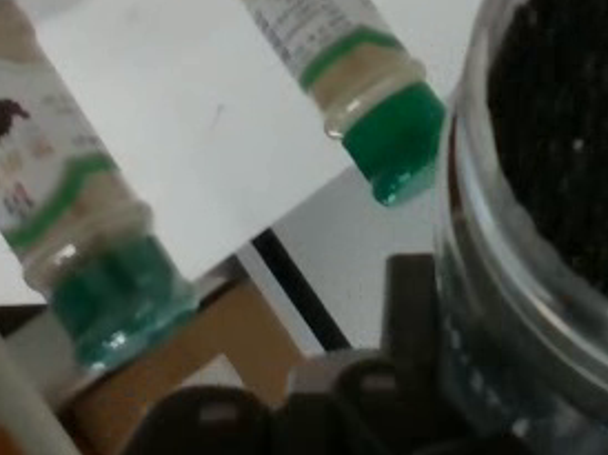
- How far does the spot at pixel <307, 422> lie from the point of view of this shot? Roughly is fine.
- approx. 14 centimetres
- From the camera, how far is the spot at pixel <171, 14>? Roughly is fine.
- approx. 46 centimetres
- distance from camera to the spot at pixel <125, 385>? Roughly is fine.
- approx. 133 centimetres
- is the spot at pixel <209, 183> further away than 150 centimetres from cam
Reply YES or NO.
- NO
